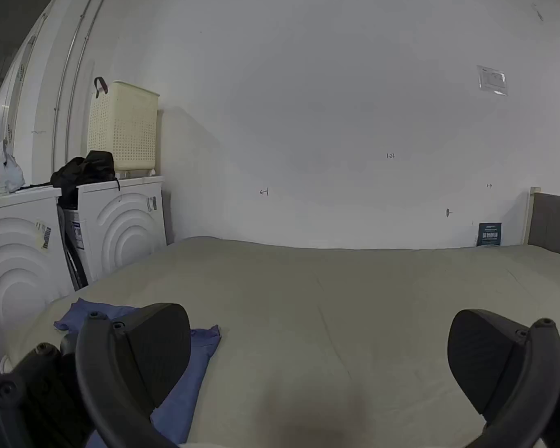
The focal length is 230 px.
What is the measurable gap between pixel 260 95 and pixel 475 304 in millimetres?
1282

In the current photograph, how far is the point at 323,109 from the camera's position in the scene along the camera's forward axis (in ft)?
3.364

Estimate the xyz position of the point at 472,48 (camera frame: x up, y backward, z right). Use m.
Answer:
(0.995, -0.713, 1.054)

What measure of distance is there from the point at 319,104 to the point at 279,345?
1.040 meters

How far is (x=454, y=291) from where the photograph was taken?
0.565 metres

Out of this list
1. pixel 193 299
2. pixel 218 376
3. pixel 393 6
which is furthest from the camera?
pixel 393 6

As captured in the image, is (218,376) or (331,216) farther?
(331,216)

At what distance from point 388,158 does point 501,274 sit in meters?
0.743

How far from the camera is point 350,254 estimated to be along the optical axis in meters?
1.015

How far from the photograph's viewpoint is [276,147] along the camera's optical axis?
1124 mm

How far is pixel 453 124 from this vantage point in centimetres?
87.4

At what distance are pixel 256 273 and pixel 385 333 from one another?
501 mm

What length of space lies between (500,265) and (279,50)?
4.918 feet

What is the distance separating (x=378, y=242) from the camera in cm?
110.3

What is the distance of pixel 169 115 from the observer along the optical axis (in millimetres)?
1242

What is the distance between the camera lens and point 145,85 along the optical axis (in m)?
1.246

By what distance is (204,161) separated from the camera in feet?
4.073

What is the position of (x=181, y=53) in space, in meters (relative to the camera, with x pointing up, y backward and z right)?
(1.052, -1.136, -0.691)

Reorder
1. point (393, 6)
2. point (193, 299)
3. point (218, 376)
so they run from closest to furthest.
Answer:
point (218, 376)
point (193, 299)
point (393, 6)

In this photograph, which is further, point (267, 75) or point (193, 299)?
point (267, 75)

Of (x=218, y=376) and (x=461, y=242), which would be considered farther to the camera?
(x=461, y=242)

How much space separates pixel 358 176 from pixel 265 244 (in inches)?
23.68

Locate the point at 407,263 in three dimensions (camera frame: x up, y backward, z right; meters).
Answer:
(-0.175, -0.839, 0.513)
